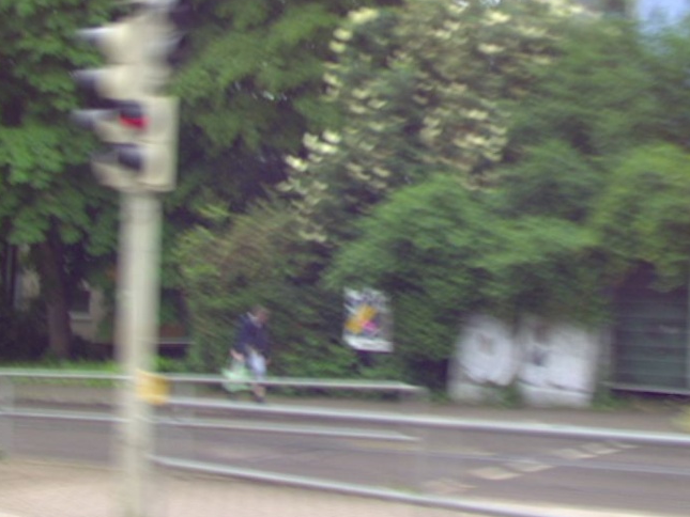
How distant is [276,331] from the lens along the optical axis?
1907 centimetres

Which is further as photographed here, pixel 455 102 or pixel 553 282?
pixel 455 102

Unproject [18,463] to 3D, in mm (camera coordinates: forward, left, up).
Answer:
(10340, 3186, -1946)

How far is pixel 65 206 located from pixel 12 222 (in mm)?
1373

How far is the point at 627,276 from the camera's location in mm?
16098

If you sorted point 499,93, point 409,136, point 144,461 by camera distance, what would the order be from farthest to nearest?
point 409,136
point 499,93
point 144,461

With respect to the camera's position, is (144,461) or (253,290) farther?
(253,290)

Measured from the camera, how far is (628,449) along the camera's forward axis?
10.7 metres

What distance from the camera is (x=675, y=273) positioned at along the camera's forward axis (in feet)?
55.9

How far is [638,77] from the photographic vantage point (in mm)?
15808

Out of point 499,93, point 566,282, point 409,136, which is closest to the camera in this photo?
point 566,282

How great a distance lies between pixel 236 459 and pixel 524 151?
8975 mm

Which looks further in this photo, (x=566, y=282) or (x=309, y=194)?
(x=309, y=194)

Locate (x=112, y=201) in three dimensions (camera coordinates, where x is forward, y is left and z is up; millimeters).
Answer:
(27279, 5909, 1411)

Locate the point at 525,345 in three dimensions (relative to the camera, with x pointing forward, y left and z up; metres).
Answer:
(16.28, -2.77, -1.30)

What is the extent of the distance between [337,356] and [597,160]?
5.42 metres

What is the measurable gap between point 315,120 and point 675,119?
359 inches

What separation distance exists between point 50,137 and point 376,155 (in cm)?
1004

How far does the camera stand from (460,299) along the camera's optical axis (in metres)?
16.6

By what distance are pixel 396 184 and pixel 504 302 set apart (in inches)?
162

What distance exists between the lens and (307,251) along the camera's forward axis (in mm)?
19142

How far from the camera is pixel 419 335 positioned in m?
17.3

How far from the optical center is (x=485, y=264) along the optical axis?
1628 cm
